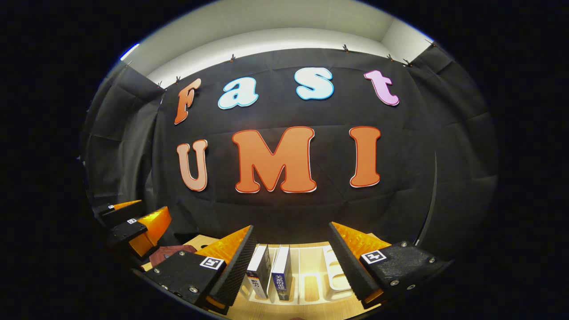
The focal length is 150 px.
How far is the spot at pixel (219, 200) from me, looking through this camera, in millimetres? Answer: 636 millimetres
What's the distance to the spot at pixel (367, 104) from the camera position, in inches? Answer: 20.9 inches
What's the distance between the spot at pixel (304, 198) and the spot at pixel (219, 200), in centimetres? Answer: 41.3 centimetres
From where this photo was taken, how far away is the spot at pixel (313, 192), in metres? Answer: 0.584 metres
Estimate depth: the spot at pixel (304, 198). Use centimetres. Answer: 59.4 centimetres
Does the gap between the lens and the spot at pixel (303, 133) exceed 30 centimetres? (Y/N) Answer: Y
